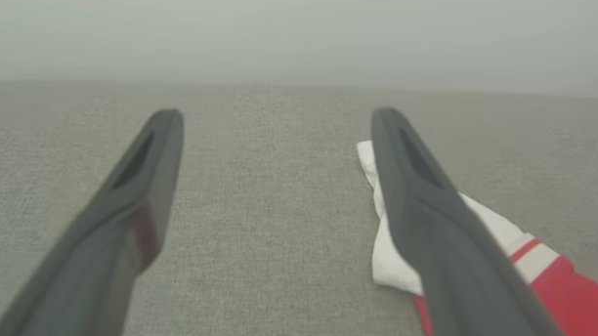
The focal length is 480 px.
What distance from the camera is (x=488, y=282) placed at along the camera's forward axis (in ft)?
0.225

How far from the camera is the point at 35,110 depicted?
0.394 metres

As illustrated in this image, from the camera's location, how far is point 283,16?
1.869 feet

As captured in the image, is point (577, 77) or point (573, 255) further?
point (577, 77)

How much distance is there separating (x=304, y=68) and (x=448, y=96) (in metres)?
0.219

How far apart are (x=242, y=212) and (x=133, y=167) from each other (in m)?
0.226

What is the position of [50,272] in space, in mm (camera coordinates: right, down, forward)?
(-35, 15, 70)

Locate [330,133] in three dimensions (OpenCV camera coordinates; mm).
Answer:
(25, -29, 389)

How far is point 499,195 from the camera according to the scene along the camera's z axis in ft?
1.111

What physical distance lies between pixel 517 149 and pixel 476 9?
0.274m

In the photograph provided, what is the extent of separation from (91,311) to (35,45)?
2.031 ft

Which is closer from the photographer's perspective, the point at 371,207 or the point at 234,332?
the point at 234,332

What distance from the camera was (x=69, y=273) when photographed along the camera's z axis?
69mm

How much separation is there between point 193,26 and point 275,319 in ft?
1.380

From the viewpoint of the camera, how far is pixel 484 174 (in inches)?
14.05

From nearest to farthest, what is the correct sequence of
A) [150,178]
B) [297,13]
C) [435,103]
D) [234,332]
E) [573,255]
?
[150,178] → [234,332] → [573,255] → [435,103] → [297,13]

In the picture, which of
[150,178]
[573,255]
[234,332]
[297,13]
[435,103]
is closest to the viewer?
[150,178]

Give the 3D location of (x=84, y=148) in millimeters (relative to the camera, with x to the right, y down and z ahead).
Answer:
(-159, -14, 353)

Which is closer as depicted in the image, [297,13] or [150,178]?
[150,178]

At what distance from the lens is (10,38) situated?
0.569m

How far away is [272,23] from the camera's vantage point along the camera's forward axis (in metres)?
0.575

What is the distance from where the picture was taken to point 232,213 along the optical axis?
12.18 inches
